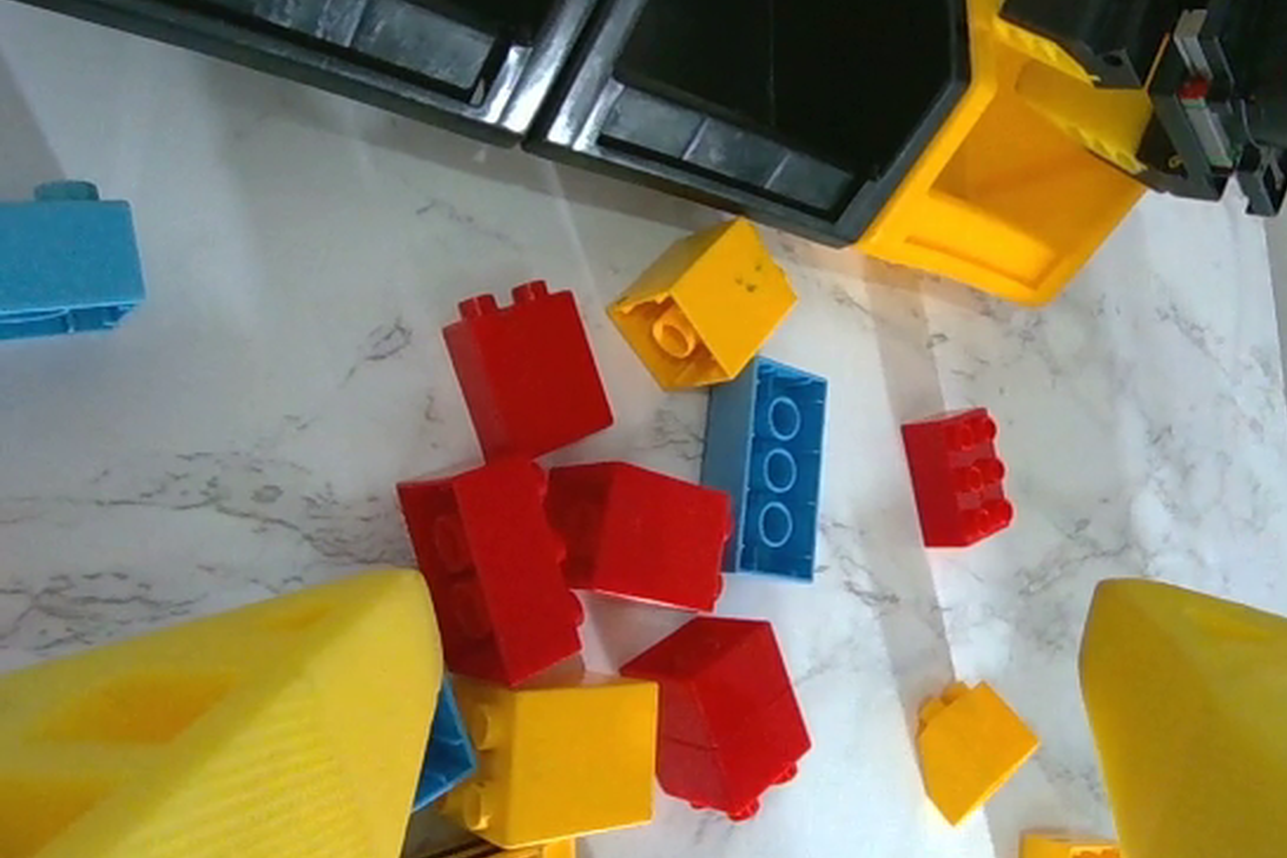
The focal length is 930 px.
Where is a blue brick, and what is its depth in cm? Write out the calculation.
Position in the image: (767, 416)
Edges: (754, 570), (768, 361)
Size in pixels = √((768 - 754)² + (570 - 361)²) = 209 px
Actual size ≈ 6.2 cm
Distance from the camera = focal length · actual size / size in pixels = 930 · 6.2 / 209 = 27.6 cm
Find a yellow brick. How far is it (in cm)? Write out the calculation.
Position in the image: (715, 298)
Edges: (642, 357), (772, 260)
Size in pixels = √((772 - 642)² + (357 - 260)²) = 162 px
Actual size ≈ 4.8 cm
Distance from the camera = focal length · actual size / size in pixels = 930 · 4.8 / 162 = 27.6 cm
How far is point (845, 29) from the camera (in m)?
0.309
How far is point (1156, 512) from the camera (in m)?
0.488
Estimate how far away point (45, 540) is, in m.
0.173
